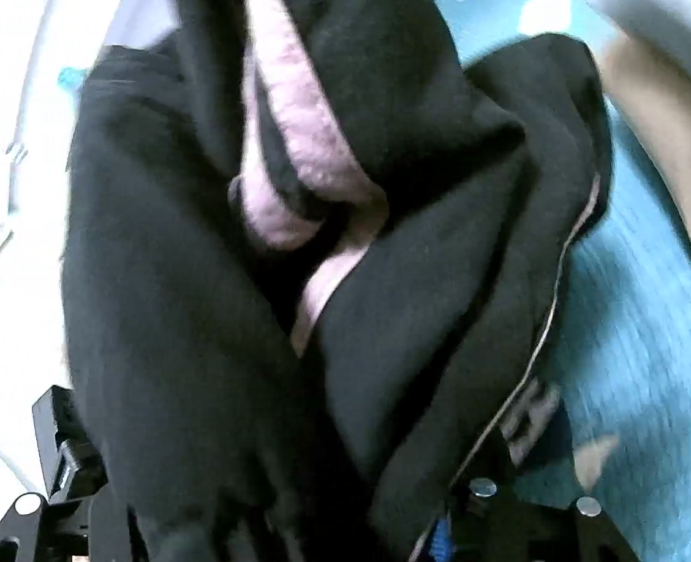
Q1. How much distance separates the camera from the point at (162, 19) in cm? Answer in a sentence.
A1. In this image, the depth of the point at (162, 19) is roughly 74 cm.

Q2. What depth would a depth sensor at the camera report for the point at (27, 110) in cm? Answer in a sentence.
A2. The point at (27, 110) has a depth from the camera of 79 cm.

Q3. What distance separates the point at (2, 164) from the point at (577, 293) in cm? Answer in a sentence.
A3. The point at (2, 164) and the point at (577, 293) sit about 159 cm from each other.

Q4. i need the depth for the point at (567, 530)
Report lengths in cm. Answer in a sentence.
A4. In camera coordinates, the point at (567, 530) has a depth of 6 cm.

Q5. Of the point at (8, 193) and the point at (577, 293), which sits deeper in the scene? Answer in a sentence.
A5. When the point at (8, 193) and the point at (577, 293) are compared by camera distance, the farther is the point at (8, 193).

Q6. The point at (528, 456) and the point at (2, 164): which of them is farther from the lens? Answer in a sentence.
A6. Of the point at (528, 456) and the point at (2, 164), the one sitting further away is the point at (2, 164).

